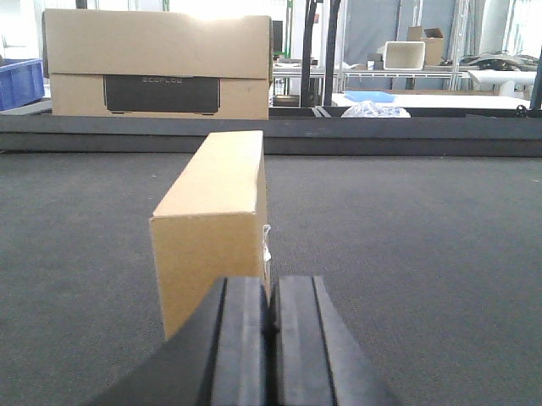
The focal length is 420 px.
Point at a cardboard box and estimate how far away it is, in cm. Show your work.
Position in the image: (130, 63)
Endpoints: (49, 61), (270, 67)
Size in the image = sqrt((270 - 49)**2 + (67 - 61)**2) = 221 px
Real size ~ 48.2 cm
Distance from the camera = focal length * real size / size in the image = 420 * 48.2 / 221 = 91.6 cm
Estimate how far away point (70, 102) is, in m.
0.920
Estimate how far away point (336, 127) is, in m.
0.934
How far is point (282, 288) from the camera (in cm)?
10.7
